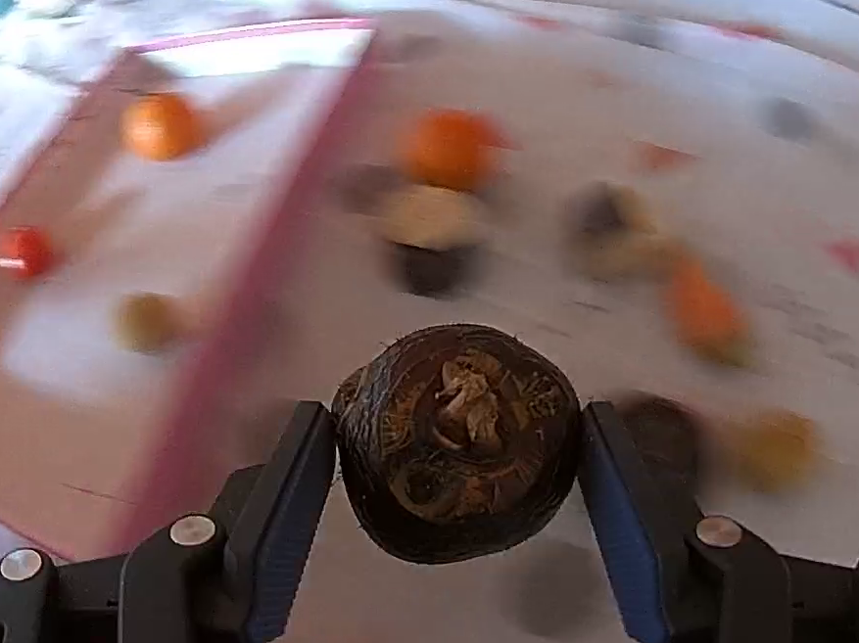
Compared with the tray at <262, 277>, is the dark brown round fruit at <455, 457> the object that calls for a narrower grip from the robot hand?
Yes.
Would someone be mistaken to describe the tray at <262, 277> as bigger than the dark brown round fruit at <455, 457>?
No.
